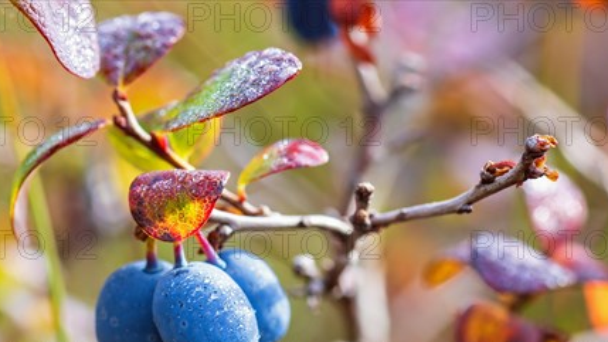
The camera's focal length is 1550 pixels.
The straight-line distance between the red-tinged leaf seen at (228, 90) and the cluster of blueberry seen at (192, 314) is 0.022 meters.
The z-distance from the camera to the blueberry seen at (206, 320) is 0.139 meters.
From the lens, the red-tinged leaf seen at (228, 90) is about 0.146 meters away.
